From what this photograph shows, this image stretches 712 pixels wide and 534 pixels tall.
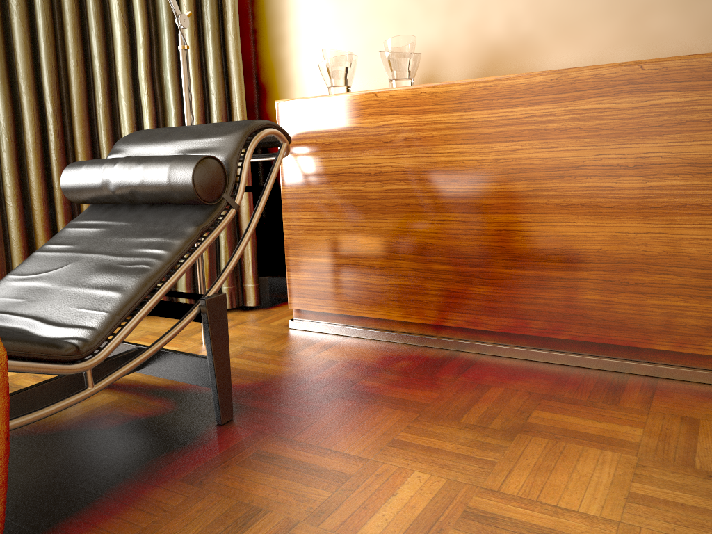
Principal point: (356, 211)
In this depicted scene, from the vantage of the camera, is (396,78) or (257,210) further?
(396,78)

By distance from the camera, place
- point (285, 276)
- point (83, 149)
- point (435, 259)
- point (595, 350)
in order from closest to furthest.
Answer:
point (595, 350) → point (435, 259) → point (83, 149) → point (285, 276)

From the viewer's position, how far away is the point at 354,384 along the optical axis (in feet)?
5.99

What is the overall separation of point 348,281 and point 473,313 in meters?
0.49

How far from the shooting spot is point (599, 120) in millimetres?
1755

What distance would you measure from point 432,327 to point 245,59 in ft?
5.21

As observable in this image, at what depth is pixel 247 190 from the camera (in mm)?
1827

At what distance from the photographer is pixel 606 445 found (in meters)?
1.39

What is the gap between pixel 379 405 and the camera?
65.7 inches

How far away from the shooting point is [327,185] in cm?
226

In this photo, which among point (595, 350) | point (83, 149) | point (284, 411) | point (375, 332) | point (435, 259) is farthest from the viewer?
point (83, 149)

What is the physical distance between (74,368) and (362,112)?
127 centimetres

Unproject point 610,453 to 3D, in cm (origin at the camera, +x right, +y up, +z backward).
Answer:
(56, -53, -135)

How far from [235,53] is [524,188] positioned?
146 cm

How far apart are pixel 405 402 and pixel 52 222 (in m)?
1.79

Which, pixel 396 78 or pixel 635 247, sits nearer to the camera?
pixel 635 247

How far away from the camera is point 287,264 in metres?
2.40

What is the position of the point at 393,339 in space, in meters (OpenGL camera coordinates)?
(0.13, -0.46, -2.20)

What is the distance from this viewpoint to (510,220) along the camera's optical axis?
6.30ft

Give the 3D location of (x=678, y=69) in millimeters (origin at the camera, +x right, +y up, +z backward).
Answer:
(860, 379, -1640)

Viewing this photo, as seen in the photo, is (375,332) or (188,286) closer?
(375,332)

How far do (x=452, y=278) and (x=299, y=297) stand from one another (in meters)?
0.65

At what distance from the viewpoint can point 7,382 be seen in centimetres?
111
